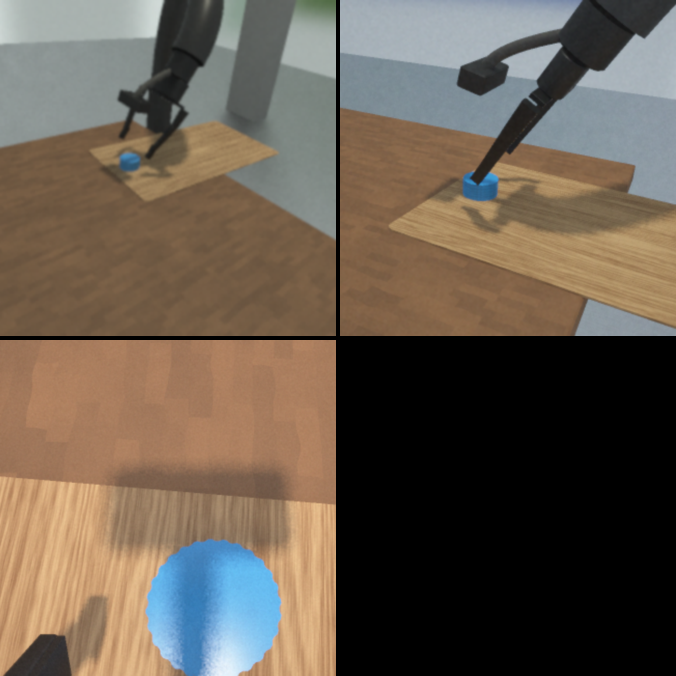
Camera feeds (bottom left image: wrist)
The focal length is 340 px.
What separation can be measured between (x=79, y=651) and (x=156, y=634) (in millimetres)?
38

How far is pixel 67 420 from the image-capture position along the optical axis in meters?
0.159

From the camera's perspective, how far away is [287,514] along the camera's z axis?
0.136 m

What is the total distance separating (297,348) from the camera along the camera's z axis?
15.8 centimetres

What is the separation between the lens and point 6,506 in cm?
14.8

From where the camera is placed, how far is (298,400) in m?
0.152

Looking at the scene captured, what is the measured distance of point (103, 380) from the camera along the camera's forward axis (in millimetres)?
162

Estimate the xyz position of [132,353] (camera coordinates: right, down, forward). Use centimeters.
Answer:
(-1.6, -7.3, 16.5)

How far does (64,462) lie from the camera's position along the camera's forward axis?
0.153 m

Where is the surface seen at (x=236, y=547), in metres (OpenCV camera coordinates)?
(0.024, 0.014, 0.113)

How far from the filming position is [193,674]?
0.344 ft

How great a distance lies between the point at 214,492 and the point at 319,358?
3.41 inches

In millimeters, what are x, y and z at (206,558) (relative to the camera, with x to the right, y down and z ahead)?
(13, 17, 113)

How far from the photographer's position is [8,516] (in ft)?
0.481

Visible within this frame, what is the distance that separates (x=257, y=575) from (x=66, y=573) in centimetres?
7.4
